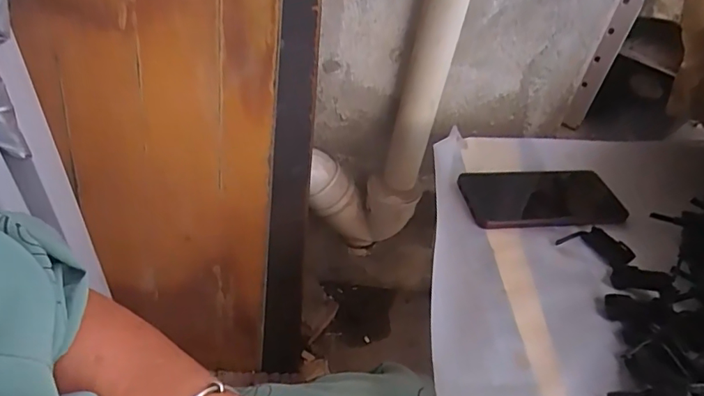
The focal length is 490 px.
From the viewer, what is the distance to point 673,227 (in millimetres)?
501

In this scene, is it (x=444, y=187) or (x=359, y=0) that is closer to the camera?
(x=444, y=187)

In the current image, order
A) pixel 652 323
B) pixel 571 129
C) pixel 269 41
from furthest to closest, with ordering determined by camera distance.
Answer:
pixel 571 129, pixel 269 41, pixel 652 323

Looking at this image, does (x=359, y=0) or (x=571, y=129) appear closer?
(x=359, y=0)

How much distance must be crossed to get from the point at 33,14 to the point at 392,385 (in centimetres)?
55.7

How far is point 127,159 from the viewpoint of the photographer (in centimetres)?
64.8

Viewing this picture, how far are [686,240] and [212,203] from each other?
55.0 centimetres

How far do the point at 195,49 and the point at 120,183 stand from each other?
21.9 centimetres

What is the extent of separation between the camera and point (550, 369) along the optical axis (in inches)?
14.72

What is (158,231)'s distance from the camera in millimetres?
684

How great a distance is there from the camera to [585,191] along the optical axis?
1.730ft

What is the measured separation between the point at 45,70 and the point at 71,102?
1.78 inches

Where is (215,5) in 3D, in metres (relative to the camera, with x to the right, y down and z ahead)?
(-0.149, -0.210, 0.539)

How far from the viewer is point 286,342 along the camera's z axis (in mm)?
855

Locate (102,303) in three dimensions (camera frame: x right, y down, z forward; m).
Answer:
(-0.152, 0.064, 0.300)

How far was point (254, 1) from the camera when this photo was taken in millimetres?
536

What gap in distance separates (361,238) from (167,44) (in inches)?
15.24

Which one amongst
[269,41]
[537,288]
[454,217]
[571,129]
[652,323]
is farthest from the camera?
[571,129]

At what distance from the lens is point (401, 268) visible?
3.153ft

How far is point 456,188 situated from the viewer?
522 mm

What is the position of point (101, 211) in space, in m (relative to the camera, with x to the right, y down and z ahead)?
(-0.338, 0.018, 0.667)

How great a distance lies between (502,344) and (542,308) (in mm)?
56

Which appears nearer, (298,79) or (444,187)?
(444,187)
